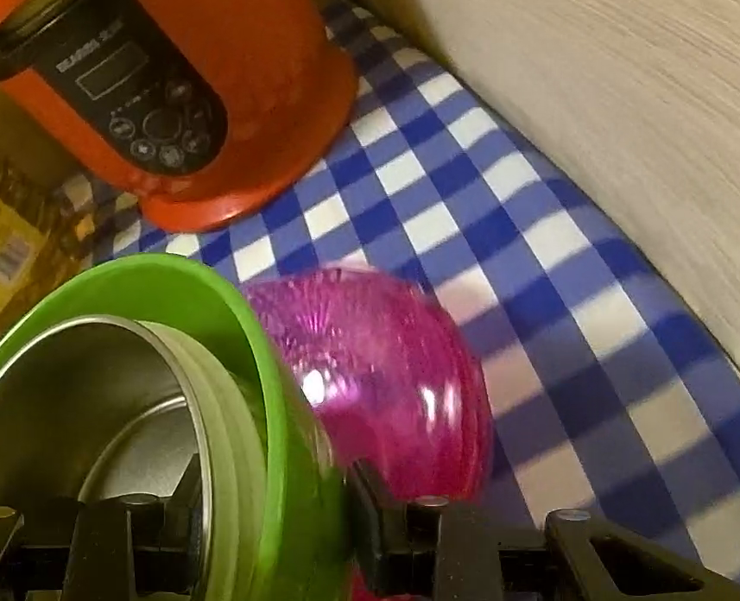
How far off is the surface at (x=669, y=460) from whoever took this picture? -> Estimated at 23.7 cm.
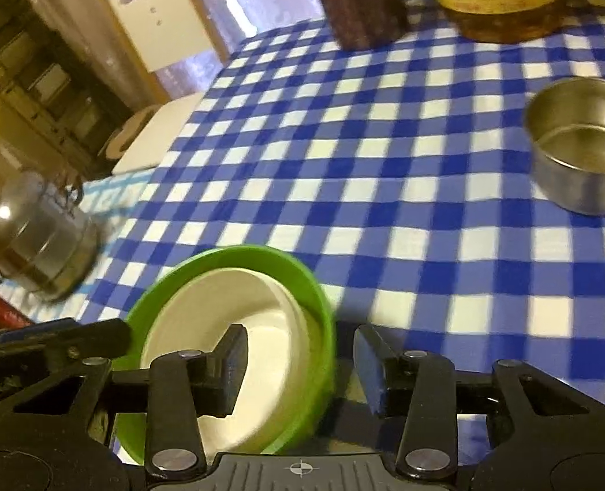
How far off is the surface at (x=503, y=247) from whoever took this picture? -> Estimated at 28.3 cm.
